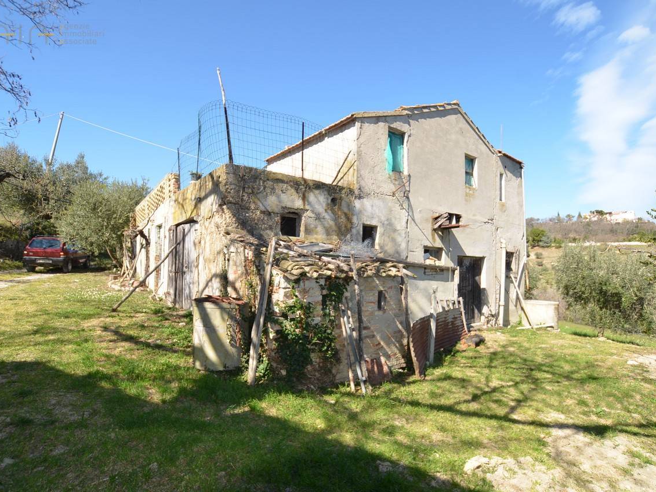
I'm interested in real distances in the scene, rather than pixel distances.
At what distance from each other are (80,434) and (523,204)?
53.8 ft

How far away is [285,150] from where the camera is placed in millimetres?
12096

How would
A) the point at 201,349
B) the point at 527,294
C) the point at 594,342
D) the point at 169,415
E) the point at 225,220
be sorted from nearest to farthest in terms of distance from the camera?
the point at 169,415, the point at 201,349, the point at 225,220, the point at 594,342, the point at 527,294

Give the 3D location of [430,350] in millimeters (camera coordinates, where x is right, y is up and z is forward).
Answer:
(2368, -2412, 8198)

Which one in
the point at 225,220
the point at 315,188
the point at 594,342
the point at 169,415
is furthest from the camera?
the point at 594,342

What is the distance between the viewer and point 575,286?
17.4 metres

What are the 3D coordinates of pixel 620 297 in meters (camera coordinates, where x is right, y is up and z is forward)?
(13.60, -2.38, 16.48)

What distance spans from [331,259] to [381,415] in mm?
2642

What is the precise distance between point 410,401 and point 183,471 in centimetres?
368

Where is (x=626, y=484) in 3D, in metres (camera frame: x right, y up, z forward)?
(3.23, -2.57, 3.83)

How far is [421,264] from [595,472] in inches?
212

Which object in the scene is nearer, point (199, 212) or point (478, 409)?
point (478, 409)

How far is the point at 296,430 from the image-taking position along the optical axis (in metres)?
4.29

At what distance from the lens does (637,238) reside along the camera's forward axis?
547 inches

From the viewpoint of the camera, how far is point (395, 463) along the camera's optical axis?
3.81m

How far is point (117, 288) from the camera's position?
40.0 ft

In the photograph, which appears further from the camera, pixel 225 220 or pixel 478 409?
pixel 225 220

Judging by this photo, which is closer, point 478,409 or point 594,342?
point 478,409

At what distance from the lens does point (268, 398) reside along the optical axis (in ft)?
16.4

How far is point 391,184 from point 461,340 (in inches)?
189

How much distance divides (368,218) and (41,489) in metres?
7.87

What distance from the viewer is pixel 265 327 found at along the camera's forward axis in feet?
18.3

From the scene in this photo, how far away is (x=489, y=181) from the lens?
45.1 feet
